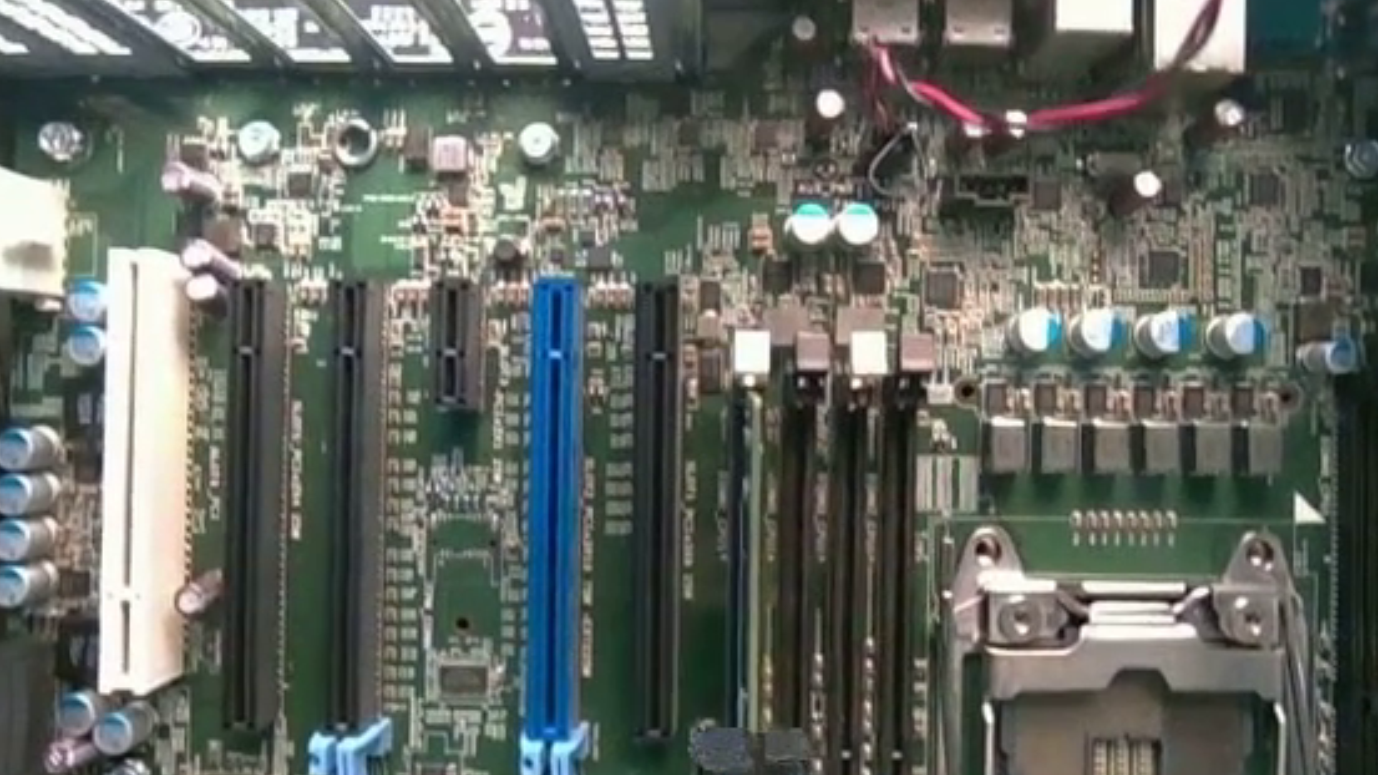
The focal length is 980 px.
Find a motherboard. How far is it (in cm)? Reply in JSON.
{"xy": [527, 432], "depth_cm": 20.4}
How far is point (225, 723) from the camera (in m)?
0.193
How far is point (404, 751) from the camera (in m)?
0.203
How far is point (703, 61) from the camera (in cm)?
20.4
